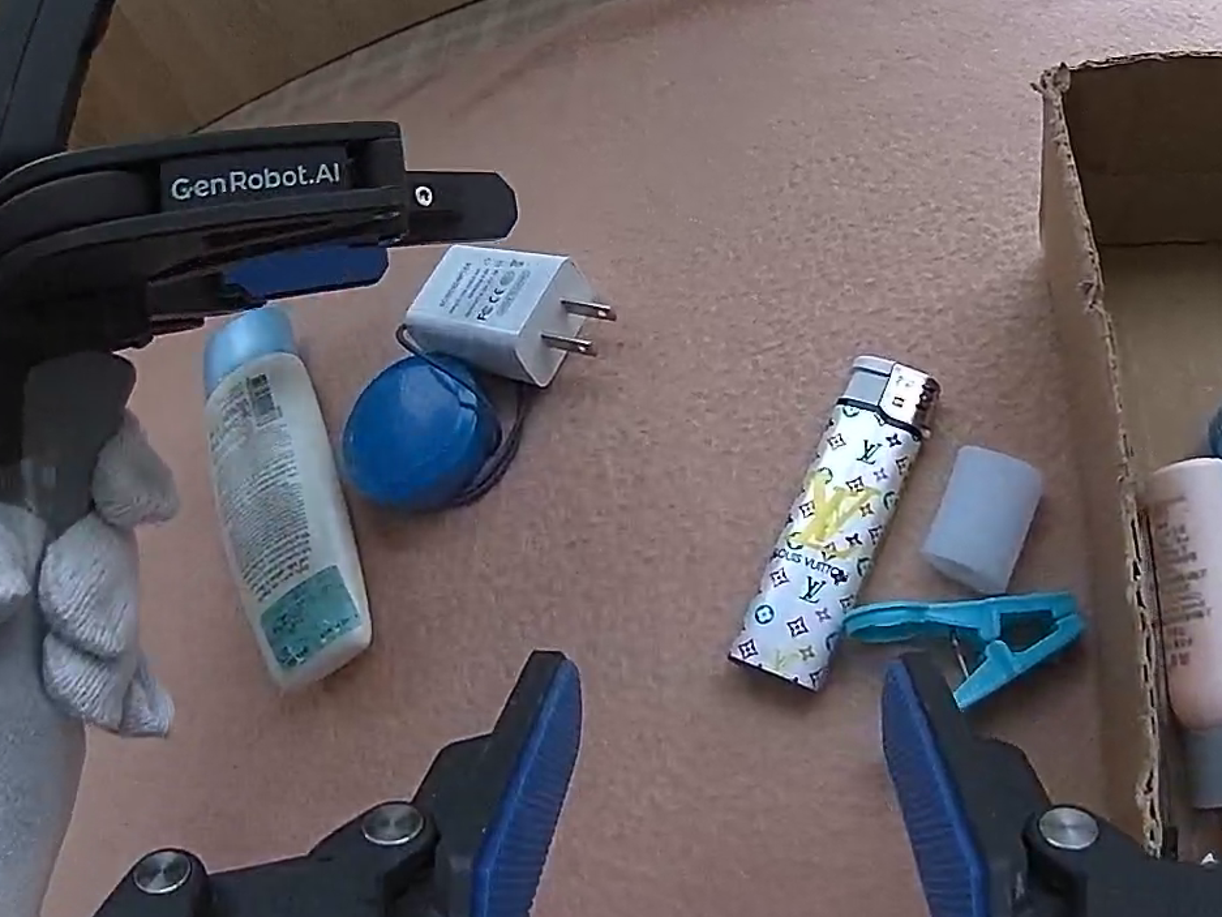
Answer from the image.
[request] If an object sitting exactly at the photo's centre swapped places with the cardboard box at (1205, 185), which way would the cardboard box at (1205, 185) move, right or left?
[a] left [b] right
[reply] a
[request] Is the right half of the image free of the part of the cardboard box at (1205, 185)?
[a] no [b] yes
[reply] a
